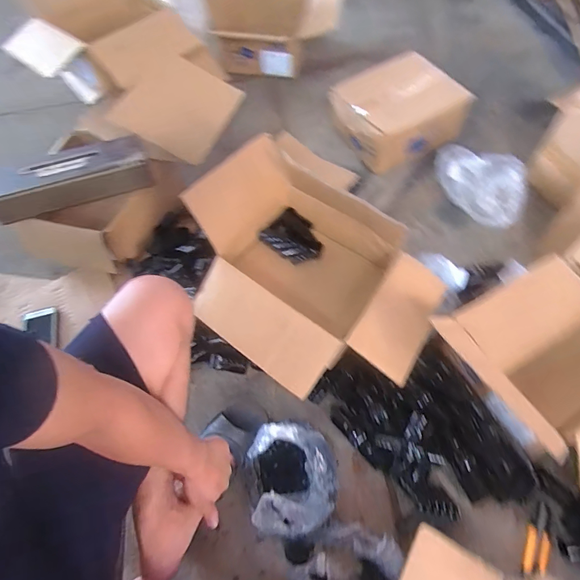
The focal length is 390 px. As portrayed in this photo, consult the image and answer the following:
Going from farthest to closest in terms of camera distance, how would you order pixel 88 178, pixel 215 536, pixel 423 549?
pixel 88 178 > pixel 215 536 > pixel 423 549

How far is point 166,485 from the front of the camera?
635 mm

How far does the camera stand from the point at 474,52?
1683 mm

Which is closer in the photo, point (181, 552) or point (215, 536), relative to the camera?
point (181, 552)

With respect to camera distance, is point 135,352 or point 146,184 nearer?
point 135,352

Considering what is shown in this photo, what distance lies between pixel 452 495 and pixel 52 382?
70.6 centimetres

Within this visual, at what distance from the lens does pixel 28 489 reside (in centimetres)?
51.9

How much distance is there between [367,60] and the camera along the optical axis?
56.25 inches

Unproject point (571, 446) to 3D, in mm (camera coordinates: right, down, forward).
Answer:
(466, 259, 639)

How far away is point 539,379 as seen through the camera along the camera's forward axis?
0.82 metres

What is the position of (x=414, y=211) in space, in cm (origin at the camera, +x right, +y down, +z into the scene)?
(34.9, -22.0, 108.0)

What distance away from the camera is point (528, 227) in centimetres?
101.4

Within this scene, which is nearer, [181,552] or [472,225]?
[181,552]

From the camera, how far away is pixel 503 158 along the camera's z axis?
39.55 inches

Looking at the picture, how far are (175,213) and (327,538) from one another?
35.07 inches

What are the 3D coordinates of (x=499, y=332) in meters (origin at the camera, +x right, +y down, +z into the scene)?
(0.413, 0.085, 0.762)

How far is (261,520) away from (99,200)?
33.96 inches

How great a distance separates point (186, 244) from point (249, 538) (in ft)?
2.23

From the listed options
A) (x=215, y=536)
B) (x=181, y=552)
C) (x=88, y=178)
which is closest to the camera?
(x=181, y=552)

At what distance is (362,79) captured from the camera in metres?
1.16

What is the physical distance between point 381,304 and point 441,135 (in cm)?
65.7

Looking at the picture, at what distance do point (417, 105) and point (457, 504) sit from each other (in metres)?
1.02

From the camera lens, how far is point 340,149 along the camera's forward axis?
1212 millimetres
